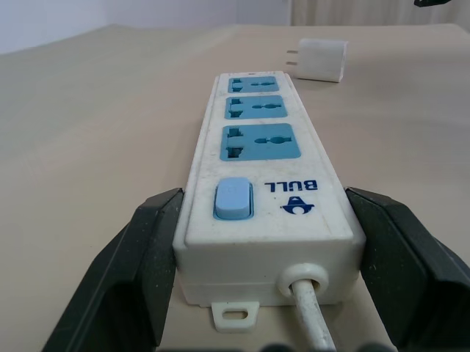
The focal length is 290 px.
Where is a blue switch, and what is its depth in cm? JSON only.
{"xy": [233, 194], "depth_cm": 9.4}
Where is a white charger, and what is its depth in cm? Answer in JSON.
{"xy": [322, 58], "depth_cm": 28.5}
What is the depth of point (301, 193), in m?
0.097
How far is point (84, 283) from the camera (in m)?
0.062
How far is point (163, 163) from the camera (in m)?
0.191
